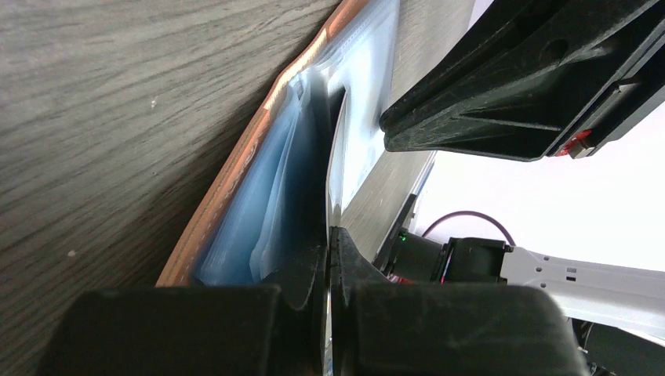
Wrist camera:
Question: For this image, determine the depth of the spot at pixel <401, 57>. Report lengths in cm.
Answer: 22.7 centimetres.

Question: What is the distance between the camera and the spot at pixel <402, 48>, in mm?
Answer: I'd estimate 222 millimetres.

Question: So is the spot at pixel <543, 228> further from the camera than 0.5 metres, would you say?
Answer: Yes.

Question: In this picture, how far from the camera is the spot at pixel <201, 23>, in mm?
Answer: Somewhere near 73 millimetres.

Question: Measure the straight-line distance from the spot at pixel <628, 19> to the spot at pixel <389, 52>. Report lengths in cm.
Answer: approx 9.3 centimetres

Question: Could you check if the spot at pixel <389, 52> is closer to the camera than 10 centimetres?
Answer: No.

